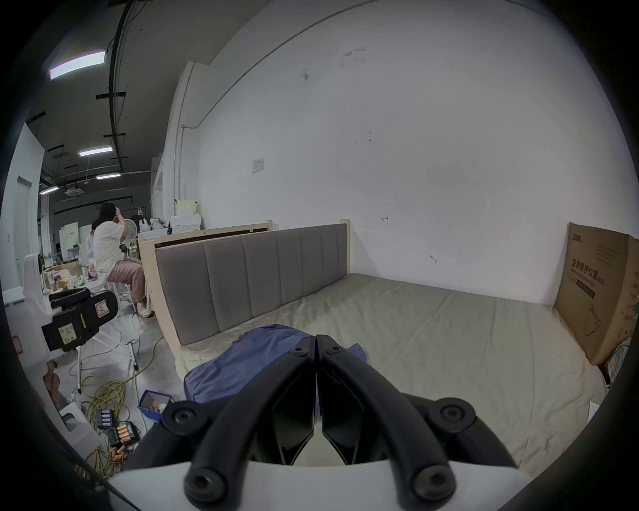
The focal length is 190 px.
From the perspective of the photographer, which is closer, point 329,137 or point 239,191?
point 329,137

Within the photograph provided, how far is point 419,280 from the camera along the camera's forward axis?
108.5cm

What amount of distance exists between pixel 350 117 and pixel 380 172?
0.53 metres

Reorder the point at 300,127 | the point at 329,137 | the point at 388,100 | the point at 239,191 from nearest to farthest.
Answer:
the point at 388,100 < the point at 329,137 < the point at 300,127 < the point at 239,191

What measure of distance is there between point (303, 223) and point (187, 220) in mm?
2560

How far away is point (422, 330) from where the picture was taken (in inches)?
25.87

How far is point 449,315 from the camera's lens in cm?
72.9

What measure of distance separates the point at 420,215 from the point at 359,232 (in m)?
0.45

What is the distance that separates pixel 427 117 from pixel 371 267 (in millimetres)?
1093

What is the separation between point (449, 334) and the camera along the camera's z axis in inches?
23.53

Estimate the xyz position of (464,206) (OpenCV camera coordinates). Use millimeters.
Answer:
(808, -277, 834)

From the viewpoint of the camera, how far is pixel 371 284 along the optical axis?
1221mm

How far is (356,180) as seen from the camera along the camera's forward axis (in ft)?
4.15

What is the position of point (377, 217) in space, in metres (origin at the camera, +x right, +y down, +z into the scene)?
(0.392, -0.259, 1.214)

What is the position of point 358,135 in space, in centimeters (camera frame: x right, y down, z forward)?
(28.2, -87.7, 117.8)

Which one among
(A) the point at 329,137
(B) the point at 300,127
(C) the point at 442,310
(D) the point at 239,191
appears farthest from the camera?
(D) the point at 239,191

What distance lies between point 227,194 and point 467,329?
3.28 meters

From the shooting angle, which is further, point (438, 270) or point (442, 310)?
point (438, 270)

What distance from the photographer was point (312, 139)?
146.1 centimetres

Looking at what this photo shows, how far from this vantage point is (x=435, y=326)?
2.194 ft

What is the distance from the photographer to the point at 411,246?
1.09m

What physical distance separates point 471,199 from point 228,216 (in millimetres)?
3114

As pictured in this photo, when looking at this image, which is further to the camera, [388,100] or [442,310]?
[388,100]
